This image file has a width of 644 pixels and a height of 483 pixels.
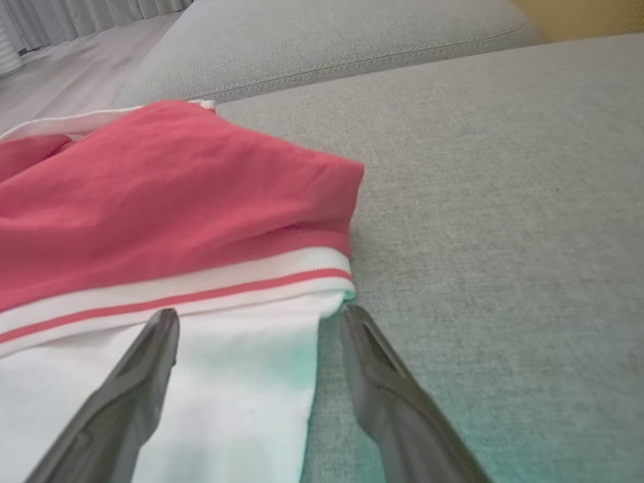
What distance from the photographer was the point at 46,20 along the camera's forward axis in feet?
10.301

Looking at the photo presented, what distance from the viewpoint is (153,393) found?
78 millimetres

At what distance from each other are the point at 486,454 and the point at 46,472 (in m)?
0.099

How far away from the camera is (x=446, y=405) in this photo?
11.2cm

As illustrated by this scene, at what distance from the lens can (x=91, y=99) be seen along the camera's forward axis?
5.820 feet

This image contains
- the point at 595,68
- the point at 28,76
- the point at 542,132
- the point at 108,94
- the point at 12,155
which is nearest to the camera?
the point at 12,155

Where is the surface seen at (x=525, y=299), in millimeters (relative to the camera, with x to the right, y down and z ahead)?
(63, 19, 137)

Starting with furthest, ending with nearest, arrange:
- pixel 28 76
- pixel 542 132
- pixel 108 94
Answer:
1. pixel 28 76
2. pixel 108 94
3. pixel 542 132

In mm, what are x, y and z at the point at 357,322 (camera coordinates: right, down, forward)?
(9, 20, 98)

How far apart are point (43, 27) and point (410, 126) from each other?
412.6 centimetres

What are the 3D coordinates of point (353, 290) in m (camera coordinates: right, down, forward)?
(0.010, 0.017, 0.139)

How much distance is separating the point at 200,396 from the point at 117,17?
12.947 feet

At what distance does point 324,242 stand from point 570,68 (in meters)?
0.227

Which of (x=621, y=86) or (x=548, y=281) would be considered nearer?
(x=548, y=281)

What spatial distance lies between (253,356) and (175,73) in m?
0.508

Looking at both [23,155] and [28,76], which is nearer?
[23,155]

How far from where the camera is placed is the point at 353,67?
50.1 cm

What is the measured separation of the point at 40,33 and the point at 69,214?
4.170 metres

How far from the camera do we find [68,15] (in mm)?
3141

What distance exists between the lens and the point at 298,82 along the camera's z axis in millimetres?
501

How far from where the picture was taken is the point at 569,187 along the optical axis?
0.585 ft

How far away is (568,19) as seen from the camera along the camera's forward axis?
534 mm

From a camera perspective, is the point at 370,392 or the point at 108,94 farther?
the point at 108,94
